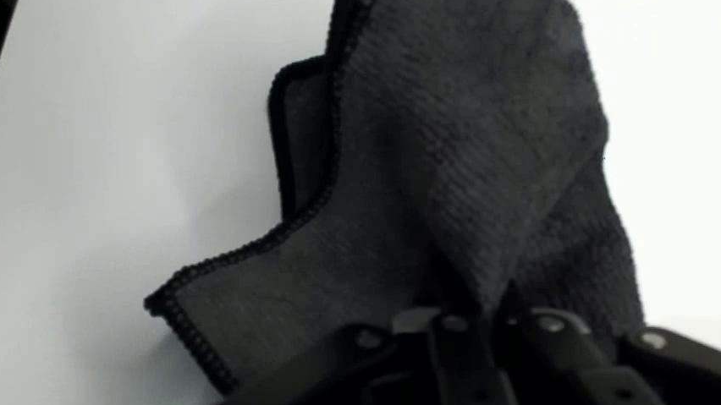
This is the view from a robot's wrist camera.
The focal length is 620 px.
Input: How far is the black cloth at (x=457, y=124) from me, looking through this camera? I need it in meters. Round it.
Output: Roughly 0.13 m
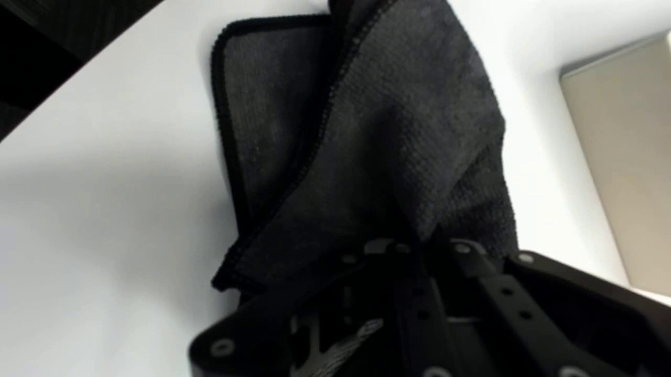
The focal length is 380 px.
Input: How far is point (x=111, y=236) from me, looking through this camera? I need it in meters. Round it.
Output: Roughly 0.17 m
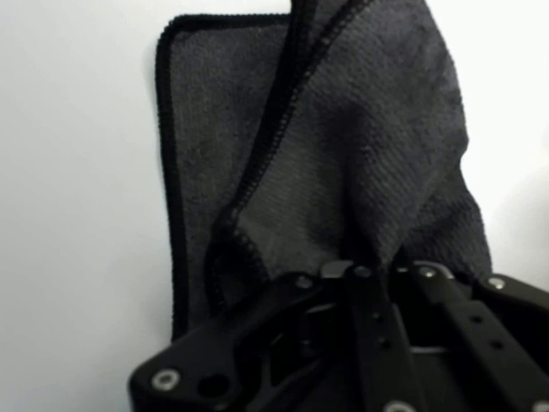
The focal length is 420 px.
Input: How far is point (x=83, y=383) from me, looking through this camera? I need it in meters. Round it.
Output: Roughly 0.16 m
